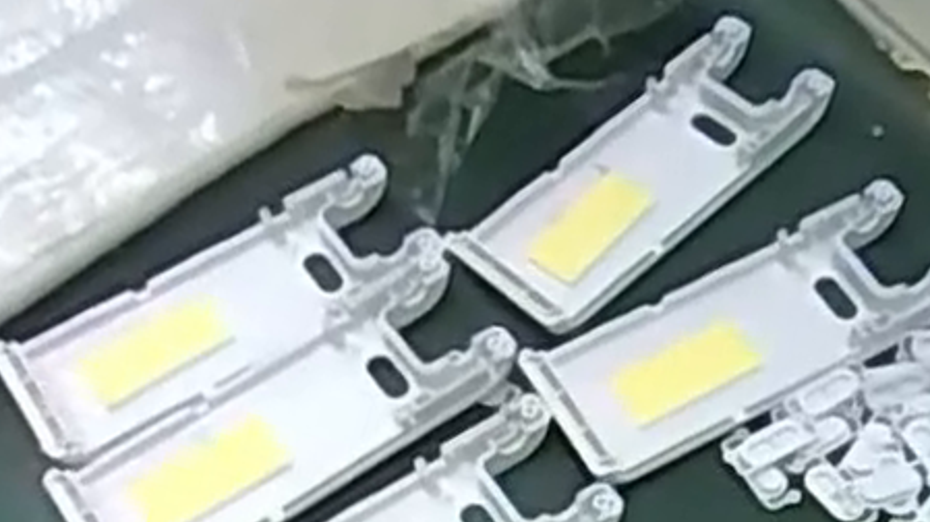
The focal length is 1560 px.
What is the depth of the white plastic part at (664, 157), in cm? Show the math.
Endpoints: (519, 309), (818, 71)
Physical span ~ 9.9 cm
Span in pixels = sqrt((818 - 519)**2 + (309 - 71)**2) = 382 px
Depth = focal length * physical span / span in pixels = 1560 * 9.9 / 382 = 40.4 cm
